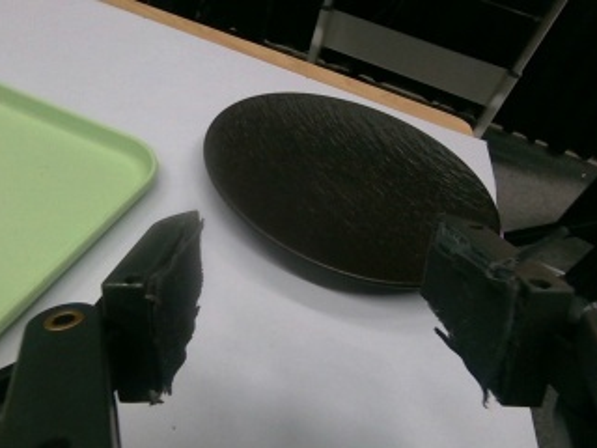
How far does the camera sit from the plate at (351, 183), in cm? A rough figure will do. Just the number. 29
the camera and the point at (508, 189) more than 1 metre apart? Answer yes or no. Yes
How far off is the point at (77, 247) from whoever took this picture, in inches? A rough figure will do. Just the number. 7
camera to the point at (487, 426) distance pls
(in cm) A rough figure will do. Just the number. 19
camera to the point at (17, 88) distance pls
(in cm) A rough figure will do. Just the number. 29
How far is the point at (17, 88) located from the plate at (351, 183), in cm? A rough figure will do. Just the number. 26
